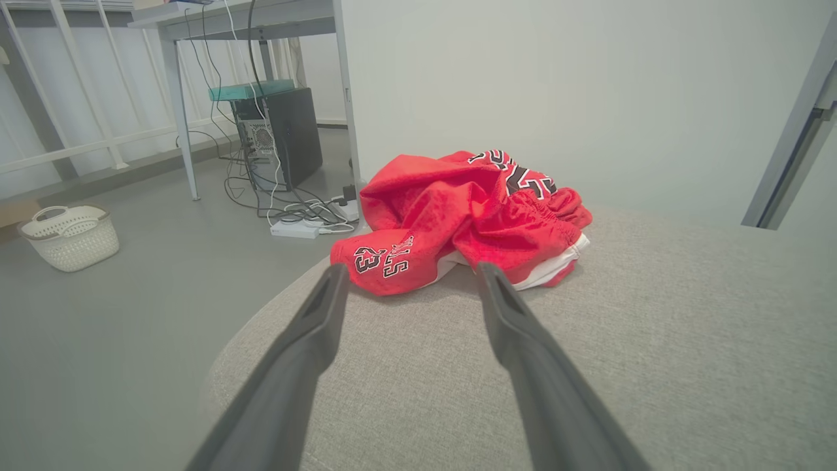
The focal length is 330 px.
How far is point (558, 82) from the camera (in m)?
0.68
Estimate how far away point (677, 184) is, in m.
0.67
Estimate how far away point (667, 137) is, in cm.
63.8
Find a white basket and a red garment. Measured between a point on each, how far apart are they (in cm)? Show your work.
White basket: at (70, 236), depth ≈ 94.1 cm
Red garment: at (466, 203), depth ≈ 27.4 cm
Gap in the image plane ≈ 109.0 cm
Depth gap = 94.1 - 27.4 = 66.7 cm
Distance = √(gap in the image plane² + depth gap²) = √(109.0² + 66.7²) = 127.8 cm
